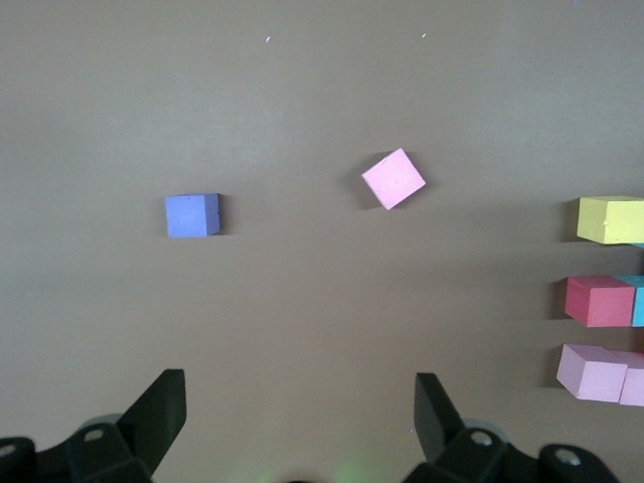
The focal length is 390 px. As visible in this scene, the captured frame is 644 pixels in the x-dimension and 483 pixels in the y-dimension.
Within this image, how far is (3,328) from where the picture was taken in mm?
675

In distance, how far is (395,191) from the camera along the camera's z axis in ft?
1.742

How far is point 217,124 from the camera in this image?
58.5cm

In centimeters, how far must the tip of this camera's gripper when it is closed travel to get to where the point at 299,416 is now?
56.3

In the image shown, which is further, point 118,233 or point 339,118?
point 118,233

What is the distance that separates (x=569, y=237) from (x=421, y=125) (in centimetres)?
28.4

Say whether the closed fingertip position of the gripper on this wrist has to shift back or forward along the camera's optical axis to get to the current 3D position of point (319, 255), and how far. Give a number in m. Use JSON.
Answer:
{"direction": "forward", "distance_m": 0.452}

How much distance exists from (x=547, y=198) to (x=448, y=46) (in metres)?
0.266

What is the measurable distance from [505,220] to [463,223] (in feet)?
0.208

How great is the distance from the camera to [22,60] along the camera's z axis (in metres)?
0.583

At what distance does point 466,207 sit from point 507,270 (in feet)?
0.391

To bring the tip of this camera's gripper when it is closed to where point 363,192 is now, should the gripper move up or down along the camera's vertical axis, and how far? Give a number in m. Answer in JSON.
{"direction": "up", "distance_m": 0.143}

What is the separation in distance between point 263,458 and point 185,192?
1.592 feet

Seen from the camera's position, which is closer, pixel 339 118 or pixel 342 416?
pixel 339 118

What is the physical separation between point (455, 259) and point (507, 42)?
12.42 inches

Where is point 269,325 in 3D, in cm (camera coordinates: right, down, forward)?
(-9.2, 13.2, 64.5)

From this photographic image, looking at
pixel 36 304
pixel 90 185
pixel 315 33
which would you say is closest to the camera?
pixel 315 33

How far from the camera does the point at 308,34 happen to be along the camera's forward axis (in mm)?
553

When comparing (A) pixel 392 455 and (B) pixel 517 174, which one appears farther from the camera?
(A) pixel 392 455

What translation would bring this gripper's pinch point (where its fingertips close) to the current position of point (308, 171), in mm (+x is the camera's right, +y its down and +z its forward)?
(-15, -175, 427)

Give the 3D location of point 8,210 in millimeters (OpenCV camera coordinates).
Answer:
(-517, -57, 631)

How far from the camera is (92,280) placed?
647mm

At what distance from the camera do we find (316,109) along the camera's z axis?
0.573 m

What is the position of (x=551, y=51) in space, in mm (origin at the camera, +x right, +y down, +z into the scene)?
(316, -270, 539)

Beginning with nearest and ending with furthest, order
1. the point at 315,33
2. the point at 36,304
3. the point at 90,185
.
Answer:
the point at 315,33 → the point at 90,185 → the point at 36,304

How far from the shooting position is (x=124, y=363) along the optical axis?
2.214 feet

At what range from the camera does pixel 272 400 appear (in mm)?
672
